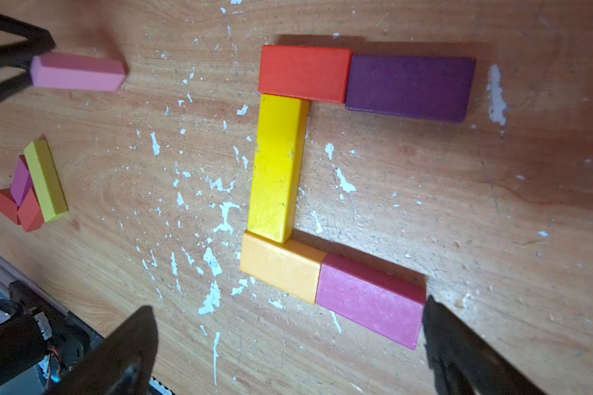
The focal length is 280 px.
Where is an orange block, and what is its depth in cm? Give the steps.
Position in the image: (30, 213)
Opposite edges: (24, 198), (35, 229)
Size in pixels = √((35 - 24)² + (229 - 198)²) = 33 px
True size ≈ 4.0 cm
Distance = focal length × true size / size in pixels = 280 × 4.0 / 33 = 33.9 cm
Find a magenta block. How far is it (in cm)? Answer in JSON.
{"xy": [21, 180], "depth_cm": 35.7}
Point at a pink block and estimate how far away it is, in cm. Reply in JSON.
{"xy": [361, 293], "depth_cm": 16.7}
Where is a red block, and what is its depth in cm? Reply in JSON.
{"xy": [300, 73], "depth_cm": 17.1}
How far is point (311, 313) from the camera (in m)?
0.201
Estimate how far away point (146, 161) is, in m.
0.266
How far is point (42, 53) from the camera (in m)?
0.228
